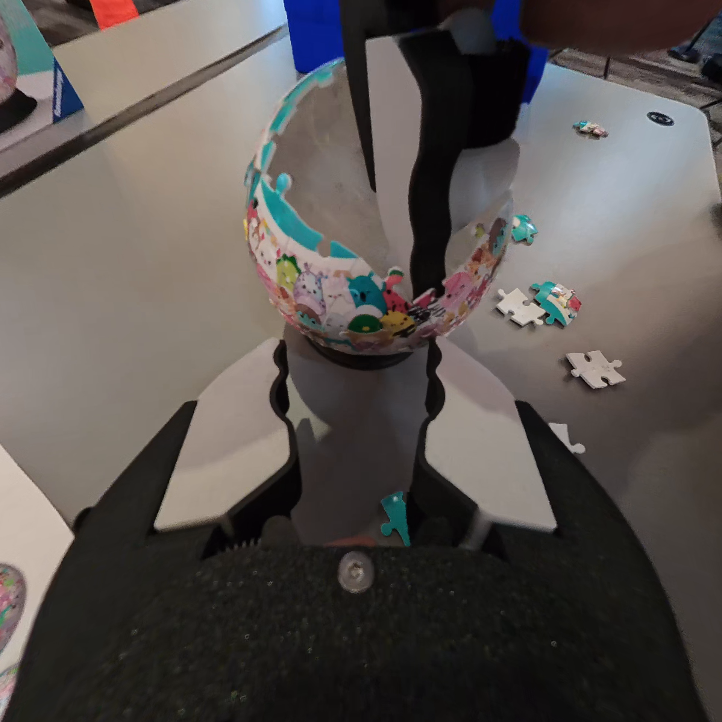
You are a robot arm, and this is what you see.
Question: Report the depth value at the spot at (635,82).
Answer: 2135 millimeters.

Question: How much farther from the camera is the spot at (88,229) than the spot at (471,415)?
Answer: 149 millimeters.

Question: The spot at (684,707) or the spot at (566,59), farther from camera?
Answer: The spot at (566,59).

